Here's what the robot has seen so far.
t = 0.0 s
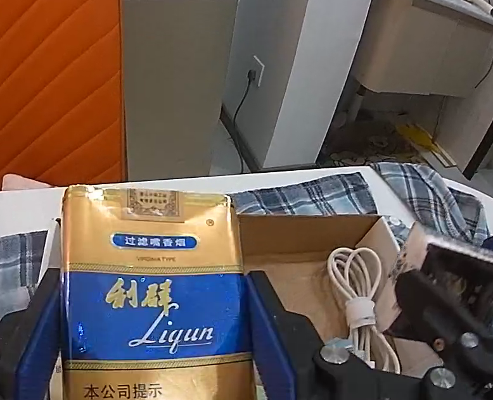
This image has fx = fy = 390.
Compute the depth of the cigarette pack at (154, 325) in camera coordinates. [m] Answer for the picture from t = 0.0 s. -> 0.099
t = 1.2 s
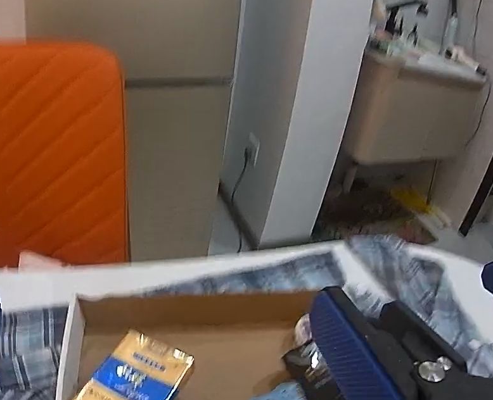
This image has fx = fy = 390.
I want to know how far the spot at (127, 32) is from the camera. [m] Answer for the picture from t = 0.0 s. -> 0.802
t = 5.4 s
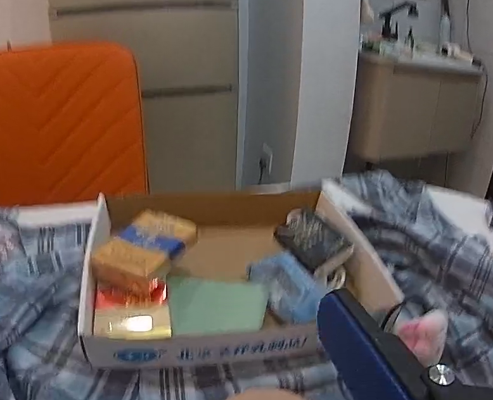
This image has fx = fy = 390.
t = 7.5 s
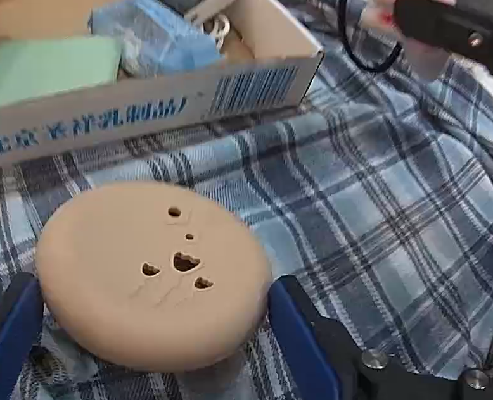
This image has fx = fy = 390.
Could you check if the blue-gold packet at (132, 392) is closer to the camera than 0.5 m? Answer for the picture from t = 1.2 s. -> yep
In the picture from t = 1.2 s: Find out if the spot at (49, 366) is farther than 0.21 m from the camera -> yep
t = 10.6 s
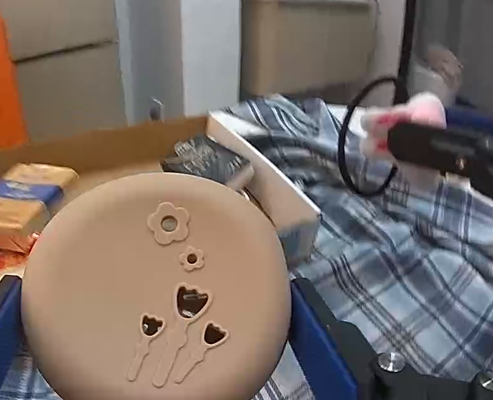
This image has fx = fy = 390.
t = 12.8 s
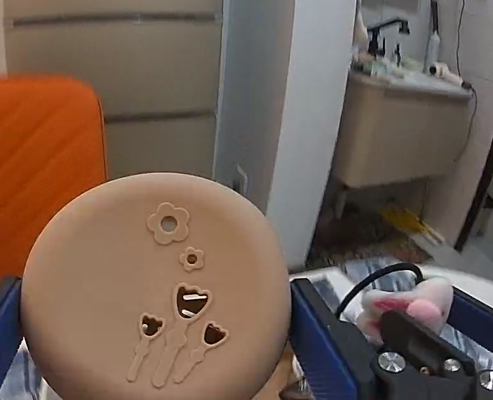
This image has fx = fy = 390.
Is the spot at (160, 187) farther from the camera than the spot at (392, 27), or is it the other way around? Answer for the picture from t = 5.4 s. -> spot at (392, 27)
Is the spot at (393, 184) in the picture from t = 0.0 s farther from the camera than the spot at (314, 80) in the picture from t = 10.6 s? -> nope
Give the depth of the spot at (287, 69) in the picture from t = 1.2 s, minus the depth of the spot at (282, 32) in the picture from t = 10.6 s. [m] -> -0.206
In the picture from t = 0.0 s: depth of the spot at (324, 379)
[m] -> 0.076
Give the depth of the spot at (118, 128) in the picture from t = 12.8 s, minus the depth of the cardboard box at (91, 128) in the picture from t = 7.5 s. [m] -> 0.729
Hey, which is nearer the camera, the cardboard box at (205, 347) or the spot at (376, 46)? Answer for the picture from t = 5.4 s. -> cardboard box at (205, 347)
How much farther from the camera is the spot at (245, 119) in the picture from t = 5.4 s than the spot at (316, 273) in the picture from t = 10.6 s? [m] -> 1.469
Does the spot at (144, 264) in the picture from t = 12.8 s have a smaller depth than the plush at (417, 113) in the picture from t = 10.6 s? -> yep
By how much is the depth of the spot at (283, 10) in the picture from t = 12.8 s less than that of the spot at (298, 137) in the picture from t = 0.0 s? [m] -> 0.316
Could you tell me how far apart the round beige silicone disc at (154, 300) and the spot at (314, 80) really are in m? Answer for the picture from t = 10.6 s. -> 1.681
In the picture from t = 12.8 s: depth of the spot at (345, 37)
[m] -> 1.132
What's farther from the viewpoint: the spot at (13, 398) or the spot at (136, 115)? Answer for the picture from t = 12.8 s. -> spot at (136, 115)
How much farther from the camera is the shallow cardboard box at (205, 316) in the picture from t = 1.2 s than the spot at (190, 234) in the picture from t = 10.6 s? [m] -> 0.212
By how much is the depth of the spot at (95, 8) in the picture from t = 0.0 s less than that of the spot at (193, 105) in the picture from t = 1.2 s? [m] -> 0.613
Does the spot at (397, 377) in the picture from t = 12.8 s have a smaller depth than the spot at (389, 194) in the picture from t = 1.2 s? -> yep
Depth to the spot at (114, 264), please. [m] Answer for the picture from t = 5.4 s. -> 0.274
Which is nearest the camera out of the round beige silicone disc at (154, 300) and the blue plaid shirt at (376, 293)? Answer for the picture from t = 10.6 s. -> round beige silicone disc
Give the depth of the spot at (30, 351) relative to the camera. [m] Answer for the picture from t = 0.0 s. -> 0.069
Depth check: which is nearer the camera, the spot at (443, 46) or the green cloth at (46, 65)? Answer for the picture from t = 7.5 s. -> spot at (443, 46)
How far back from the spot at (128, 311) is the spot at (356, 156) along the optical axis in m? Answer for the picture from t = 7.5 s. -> 0.121
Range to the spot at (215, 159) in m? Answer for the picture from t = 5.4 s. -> 1.184
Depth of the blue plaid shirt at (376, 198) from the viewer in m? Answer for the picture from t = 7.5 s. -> 0.204
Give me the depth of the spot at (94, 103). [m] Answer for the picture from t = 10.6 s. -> 1.019
